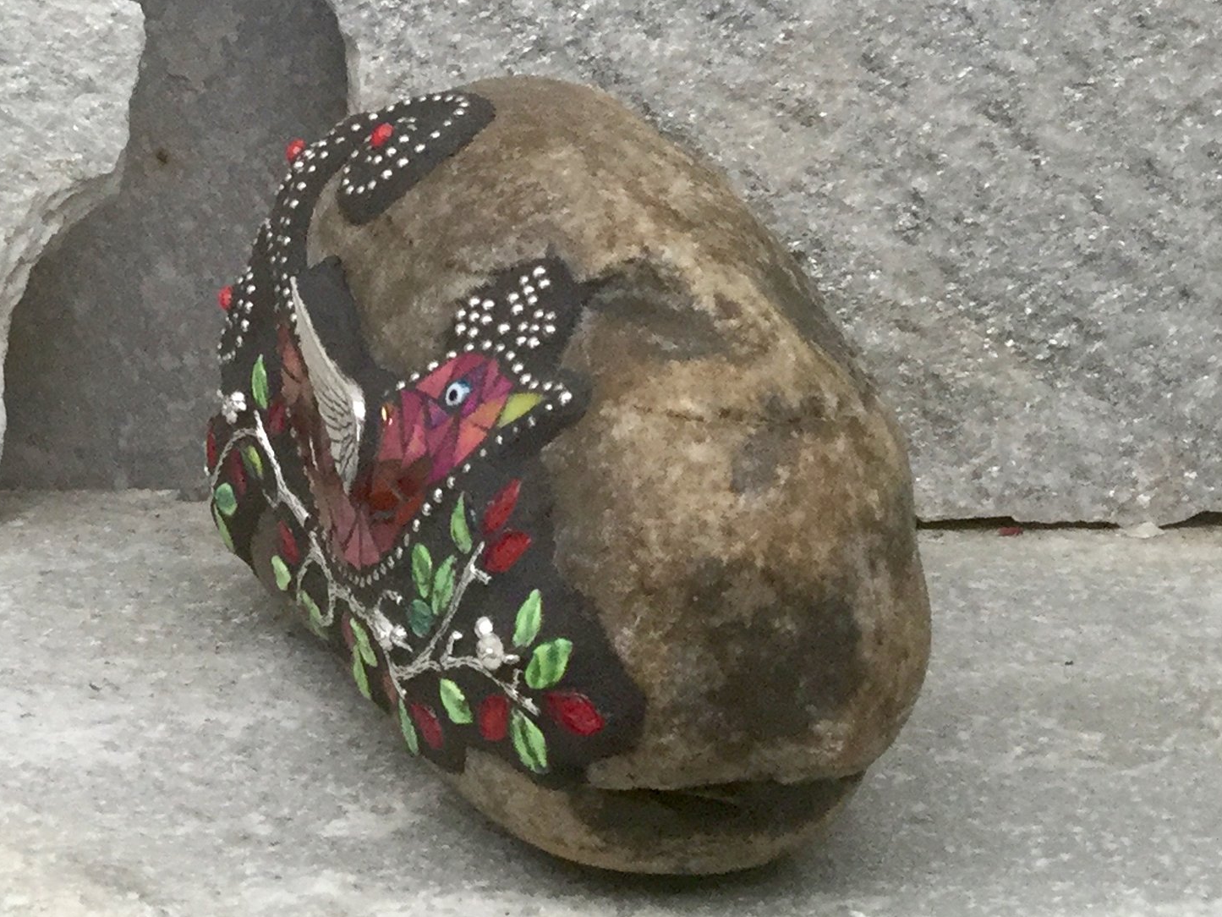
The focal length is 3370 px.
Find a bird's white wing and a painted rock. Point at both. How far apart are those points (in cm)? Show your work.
Bird's white wing: pixel (331, 393), depth ≈ 56.1 cm
Painted rock: pixel (572, 476), depth ≈ 51.7 cm
Gap across the image ≈ 4.0 cm
Depth gap = 56.1 - 51.7 = 4.4 cm
Straight-line distance = √(gap across the image² + depth gap²) = √(4.0² + 4.4²) = 5.9 cm
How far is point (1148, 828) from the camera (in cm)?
55.7
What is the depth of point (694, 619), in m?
0.503
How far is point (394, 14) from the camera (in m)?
0.671
